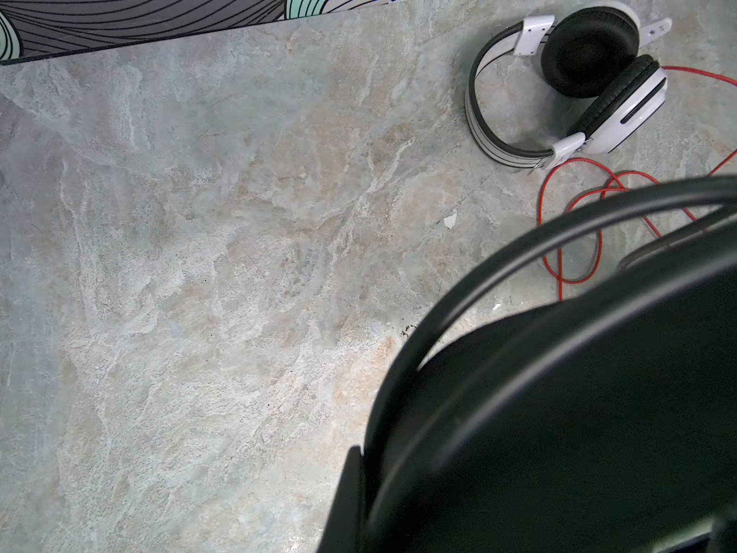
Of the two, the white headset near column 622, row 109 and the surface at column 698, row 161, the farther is the surface at column 698, row 161.
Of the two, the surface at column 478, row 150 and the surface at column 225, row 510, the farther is the surface at column 478, row 150.
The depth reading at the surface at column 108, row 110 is 0.39 m.
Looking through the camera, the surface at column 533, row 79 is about 0.44 m away.
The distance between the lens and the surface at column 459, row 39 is 0.44 m.
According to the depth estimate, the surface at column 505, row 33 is 0.39 m from the camera.
